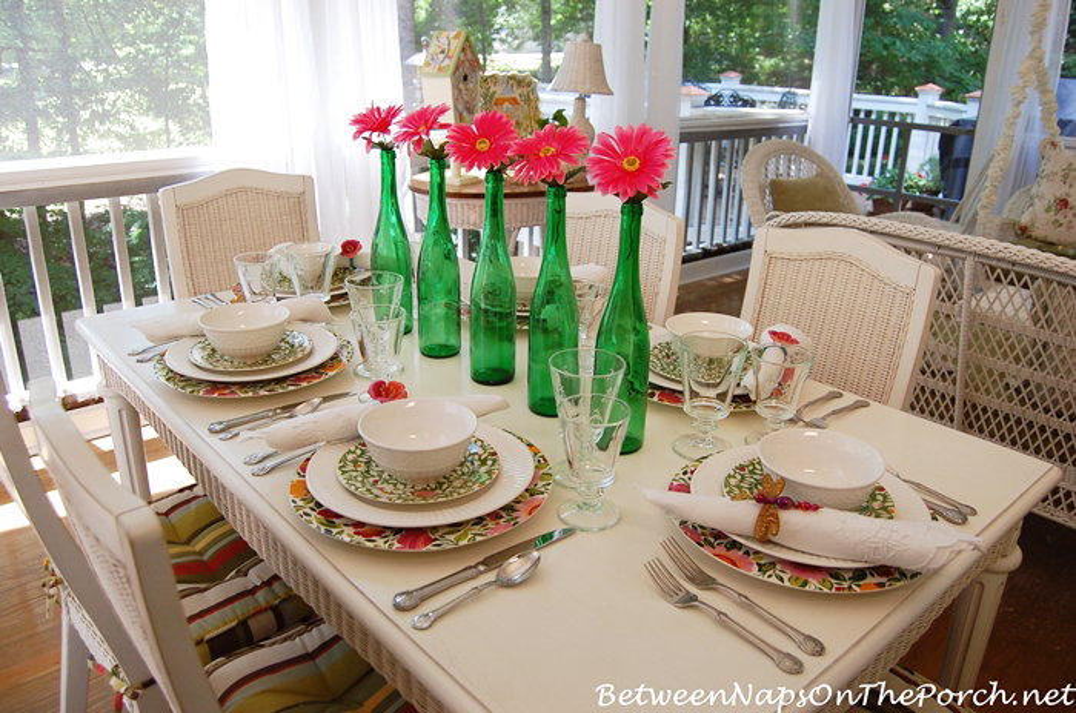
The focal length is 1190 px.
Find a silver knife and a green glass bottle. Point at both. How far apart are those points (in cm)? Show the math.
Silver knife: at (475, 569), depth ≈ 123.6 cm
Green glass bottle: at (627, 324), depth ≈ 149.8 cm
Difference across the image ≈ 31.6 cm
Depth difference = 149.8 - 123.6 = 26.2 cm
Total distance = sqrt(difference across the image^2 + depth difference^2) = sqrt(31.6^2 + 26.2^2) = 41.0 cm
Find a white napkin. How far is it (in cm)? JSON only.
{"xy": [827, 530], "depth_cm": 122.1}
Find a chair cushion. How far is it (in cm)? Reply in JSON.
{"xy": [222, 578], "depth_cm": 164.0}
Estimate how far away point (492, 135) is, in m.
1.551
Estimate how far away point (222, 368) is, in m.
1.676
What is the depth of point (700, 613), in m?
1.187
